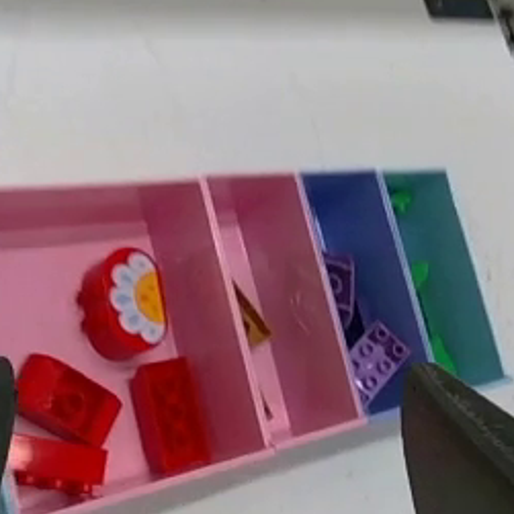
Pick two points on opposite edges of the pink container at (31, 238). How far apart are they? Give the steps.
Physical size ≈ 17.7 cm
Opposite edges: (83, 186), (146, 489)
Apparent size = √((146 - 83)² + (489 - 186)²) = 309 px
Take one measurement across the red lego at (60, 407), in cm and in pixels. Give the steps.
Physical size ≈ 3.7 cm
Opposite edges: (49, 430), (79, 372)
Apparent size = √((79 - 49)² + (430 - 372)²) = 65 px
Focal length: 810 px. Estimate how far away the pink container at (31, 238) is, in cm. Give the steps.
Distance from the camera = focal length · physical size / apparent size = 810 · 17.7 / 309 = 46.4 cm
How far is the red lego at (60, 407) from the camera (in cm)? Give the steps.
Distance from the camera = focal length · physical size / apparent size = 810 · 3.7 / 65 = 46.1 cm
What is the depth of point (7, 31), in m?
0.514
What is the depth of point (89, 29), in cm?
55.0
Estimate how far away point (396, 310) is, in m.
0.562
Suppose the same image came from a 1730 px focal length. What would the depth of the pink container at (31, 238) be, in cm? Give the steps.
Distance from the camera = focal length · physical size / apparent size = 1730 · 17.7 / 309 = 99.1 cm
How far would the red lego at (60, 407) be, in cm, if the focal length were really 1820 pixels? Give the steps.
Distance from the camera = focal length · physical size / apparent size = 1820 · 3.7 / 65 = 103.6 cm
